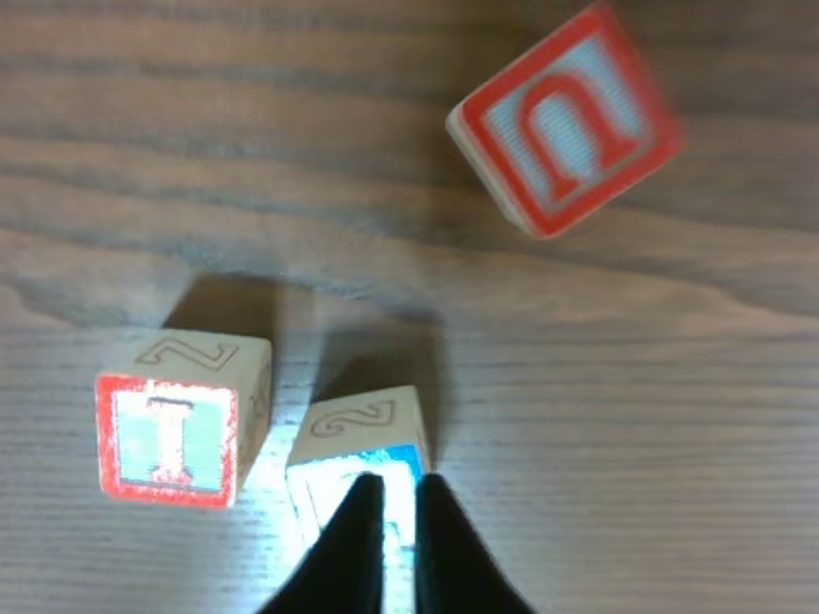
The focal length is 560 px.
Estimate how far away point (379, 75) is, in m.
0.125
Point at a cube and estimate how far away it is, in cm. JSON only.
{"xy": [183, 386], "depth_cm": 11.4}
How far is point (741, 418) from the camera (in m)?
0.145
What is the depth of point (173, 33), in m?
0.123
